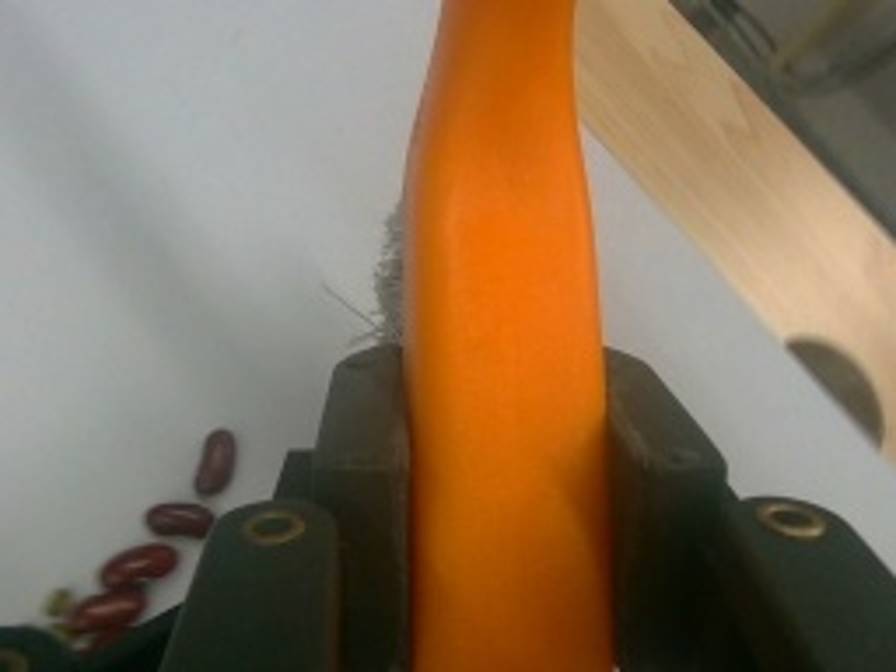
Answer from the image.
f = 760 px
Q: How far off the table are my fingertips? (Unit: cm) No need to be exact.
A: 7 cm
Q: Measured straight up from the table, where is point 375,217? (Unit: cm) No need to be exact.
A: 0 cm
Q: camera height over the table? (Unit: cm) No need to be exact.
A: 17 cm
